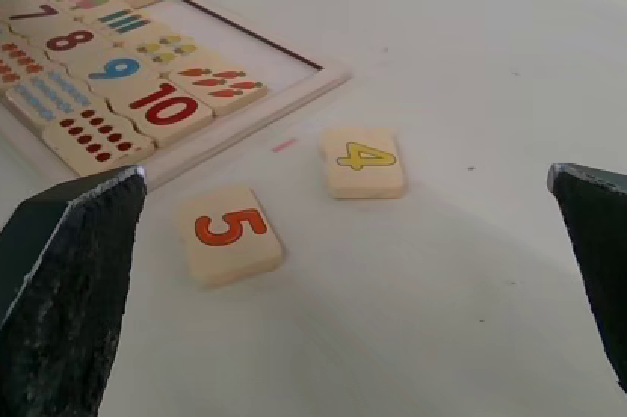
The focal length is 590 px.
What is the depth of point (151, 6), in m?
0.309
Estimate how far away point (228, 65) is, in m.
0.258
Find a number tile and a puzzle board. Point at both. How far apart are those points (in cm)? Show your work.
Number tile: at (233, 245), depth ≈ 17.9 cm
Puzzle board: at (101, 68), depth ≈ 25.4 cm
Difference in the image plane ≈ 9.0 cm
Depth difference = 25.4 - 17.9 = 7.5 cm
Distance = √(difference in the image plane² + depth difference²) = √(9.0² + 7.5²) = 11.7 cm
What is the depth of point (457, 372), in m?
0.149
